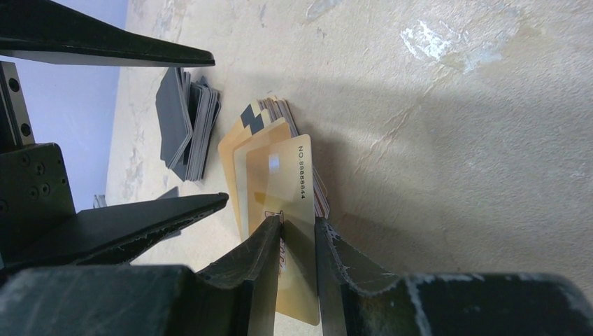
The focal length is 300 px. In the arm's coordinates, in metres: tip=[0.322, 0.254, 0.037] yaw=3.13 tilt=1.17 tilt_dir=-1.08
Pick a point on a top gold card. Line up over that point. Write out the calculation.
Top gold card: at (283, 175)
Going straight down, the gripper lands at: (298, 225)
Gap right in the picture ≈ -0.005 m
Gap up in the picture ≈ 0.025 m
Picture right, in the arm's axes = (cos(yaw), sin(yaw)) = (cos(3.13), sin(3.13)) = (-1.000, 0.012)
Picture up, in the arm's axes = (-sin(yaw), cos(yaw)) = (-0.012, -1.000)
Move = gap right × picture right + gap up × picture up = -0.005 × (-1.000, 0.012) + 0.025 × (-0.012, -1.000) = (0.005, -0.025) m
New position = tip + move = (0.322, 0.254) + (0.005, -0.025) = (0.327, 0.229) m
Distance to move = √(0.005² + (-0.025)²) = 0.025 m
Lined up already (within 0.02 m)? 0.025 ≥ 0.02, so no
